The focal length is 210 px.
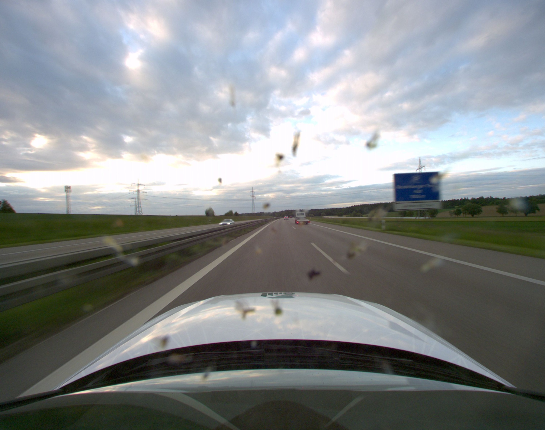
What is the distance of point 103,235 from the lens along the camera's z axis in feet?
75.3

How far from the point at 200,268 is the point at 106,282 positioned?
2.16 metres

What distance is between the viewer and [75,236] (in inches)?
828

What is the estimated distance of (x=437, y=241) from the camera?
443 inches

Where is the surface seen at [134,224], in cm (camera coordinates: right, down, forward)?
(-2142, 152, 3248)

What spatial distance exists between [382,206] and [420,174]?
13.3 ft

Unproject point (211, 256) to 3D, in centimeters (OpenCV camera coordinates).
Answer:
(-235, 159, 795)

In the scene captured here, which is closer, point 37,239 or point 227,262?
point 227,262

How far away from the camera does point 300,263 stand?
6592 millimetres

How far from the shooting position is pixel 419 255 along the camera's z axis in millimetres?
7556

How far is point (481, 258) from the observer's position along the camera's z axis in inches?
267

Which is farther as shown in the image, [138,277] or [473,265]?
[473,265]

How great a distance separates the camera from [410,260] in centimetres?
669

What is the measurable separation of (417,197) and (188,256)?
18.9 metres

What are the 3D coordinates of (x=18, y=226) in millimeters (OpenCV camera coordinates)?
(-24876, 1100, 20631)

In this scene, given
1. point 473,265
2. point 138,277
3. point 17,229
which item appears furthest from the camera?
point 17,229

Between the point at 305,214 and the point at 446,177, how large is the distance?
2350 centimetres

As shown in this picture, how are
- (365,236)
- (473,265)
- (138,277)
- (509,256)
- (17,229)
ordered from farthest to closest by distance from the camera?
(17,229)
(365,236)
(509,256)
(473,265)
(138,277)

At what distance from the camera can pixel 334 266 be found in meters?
6.14

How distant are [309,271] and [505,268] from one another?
5.36 metres

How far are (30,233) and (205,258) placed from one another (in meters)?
24.2

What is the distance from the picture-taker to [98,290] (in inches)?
168
